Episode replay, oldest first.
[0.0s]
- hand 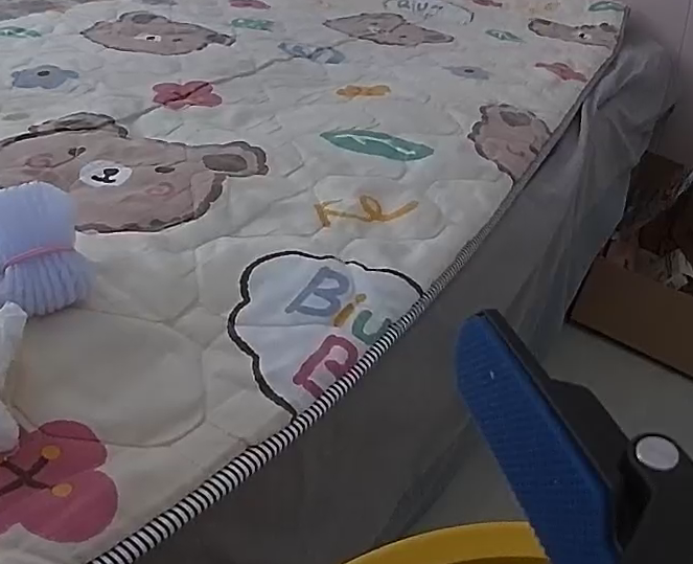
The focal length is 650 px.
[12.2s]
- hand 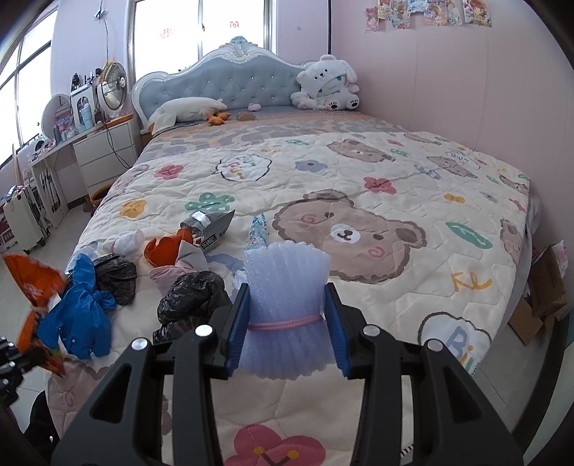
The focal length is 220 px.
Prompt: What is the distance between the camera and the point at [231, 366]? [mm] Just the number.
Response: 68

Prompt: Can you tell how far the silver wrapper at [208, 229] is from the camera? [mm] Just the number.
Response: 278

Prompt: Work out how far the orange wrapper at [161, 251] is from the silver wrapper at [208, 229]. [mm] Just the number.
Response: 69

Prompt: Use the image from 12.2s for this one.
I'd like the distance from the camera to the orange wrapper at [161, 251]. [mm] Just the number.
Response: 241

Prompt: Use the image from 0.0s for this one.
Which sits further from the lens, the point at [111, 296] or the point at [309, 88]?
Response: point at [309, 88]

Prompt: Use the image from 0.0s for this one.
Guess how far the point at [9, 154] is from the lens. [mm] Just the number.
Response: 492

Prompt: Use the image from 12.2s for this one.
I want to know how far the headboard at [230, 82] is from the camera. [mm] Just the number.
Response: 1626

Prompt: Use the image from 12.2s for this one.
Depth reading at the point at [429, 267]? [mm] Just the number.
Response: 257

